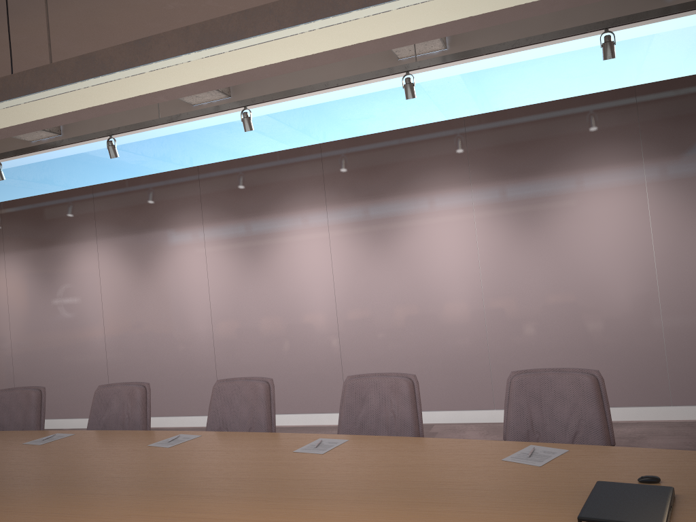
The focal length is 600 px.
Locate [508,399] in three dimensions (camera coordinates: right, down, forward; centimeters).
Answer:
(85, 73, 318)

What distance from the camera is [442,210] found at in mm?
6089

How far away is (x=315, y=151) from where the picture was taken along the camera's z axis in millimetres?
6558

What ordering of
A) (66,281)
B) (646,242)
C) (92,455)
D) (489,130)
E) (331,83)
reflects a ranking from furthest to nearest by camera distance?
(66,281), (489,130), (646,242), (331,83), (92,455)

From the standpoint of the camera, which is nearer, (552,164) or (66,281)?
(552,164)

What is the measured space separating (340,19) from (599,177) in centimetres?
424

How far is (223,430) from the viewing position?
385 cm

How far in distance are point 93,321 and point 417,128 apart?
4659mm

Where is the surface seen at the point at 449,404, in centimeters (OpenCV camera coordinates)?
(102, 144, 606)

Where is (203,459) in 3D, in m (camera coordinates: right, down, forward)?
(-0.68, 0.93, 2.82)

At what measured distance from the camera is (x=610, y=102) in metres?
5.56

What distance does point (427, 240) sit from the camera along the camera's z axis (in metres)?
6.14

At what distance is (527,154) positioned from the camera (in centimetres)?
581

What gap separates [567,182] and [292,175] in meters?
2.85

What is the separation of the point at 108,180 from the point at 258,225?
250cm

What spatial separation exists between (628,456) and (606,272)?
3.61m

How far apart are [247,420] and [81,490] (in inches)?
53.4

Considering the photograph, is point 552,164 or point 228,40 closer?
point 228,40

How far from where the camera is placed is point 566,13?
224 inches

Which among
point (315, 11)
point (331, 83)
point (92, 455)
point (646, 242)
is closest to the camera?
point (315, 11)

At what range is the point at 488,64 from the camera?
626 centimetres

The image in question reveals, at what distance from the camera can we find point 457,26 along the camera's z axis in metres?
3.92

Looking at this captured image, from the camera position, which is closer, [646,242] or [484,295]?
[646,242]
